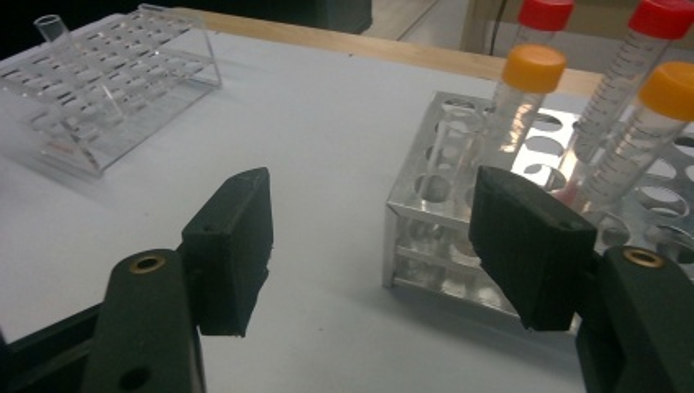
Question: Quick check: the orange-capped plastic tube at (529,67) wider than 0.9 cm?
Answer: yes

